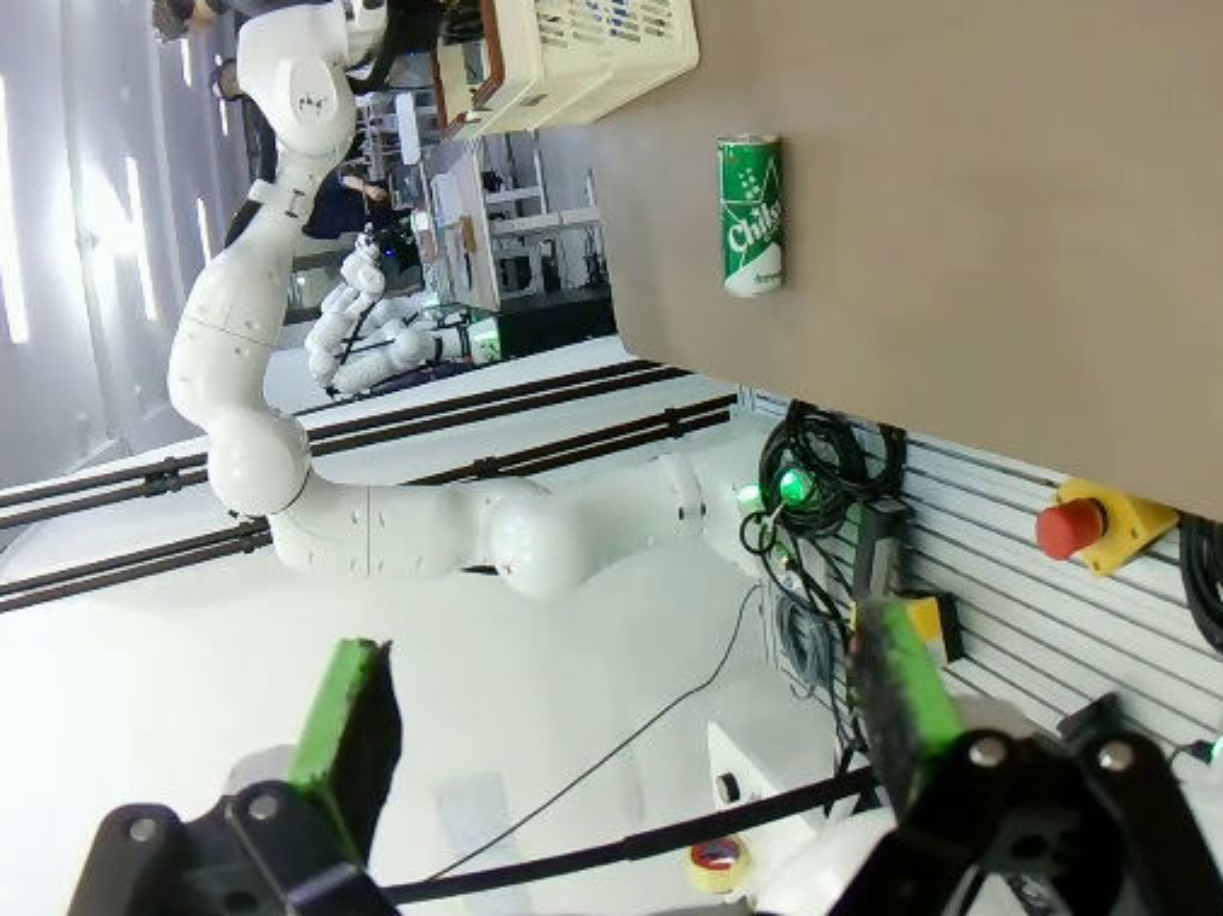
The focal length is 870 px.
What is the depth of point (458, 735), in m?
1.908
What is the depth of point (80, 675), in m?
1.547
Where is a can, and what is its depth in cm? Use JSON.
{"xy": [745, 158], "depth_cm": 69.4}
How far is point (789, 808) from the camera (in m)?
0.703
